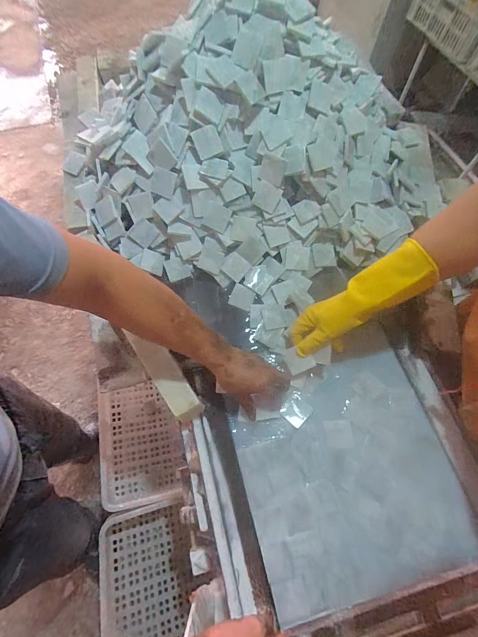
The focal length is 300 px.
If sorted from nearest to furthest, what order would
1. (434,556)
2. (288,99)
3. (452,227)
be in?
(452,227) < (434,556) < (288,99)

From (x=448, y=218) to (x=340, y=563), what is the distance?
53.3 centimetres

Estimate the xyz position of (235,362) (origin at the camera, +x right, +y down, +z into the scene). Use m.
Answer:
(-0.005, 0.074, 0.491)

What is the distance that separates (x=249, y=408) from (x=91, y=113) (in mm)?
696

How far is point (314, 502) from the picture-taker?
48.8 cm

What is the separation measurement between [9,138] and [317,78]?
5.221 ft

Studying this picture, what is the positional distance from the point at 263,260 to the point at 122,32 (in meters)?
1.248

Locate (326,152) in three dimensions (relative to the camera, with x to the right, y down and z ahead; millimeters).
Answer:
(163, -307, 551)

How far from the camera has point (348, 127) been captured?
0.551m

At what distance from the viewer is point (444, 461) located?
0.500 meters

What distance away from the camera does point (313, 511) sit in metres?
0.484

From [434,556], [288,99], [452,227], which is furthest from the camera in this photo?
[288,99]

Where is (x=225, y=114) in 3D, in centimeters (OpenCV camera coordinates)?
(-2.3, -35.7, 52.2)

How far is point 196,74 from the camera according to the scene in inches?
18.89

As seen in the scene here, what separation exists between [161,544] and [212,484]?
621 mm

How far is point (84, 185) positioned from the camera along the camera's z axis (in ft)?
1.963

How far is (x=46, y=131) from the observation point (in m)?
1.428

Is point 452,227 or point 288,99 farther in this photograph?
point 288,99

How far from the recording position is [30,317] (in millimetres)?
1264

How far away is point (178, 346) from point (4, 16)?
6.000 ft

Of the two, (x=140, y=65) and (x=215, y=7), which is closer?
(x=215, y=7)

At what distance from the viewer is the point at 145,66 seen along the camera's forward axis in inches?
20.98

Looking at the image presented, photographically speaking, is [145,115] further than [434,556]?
Yes
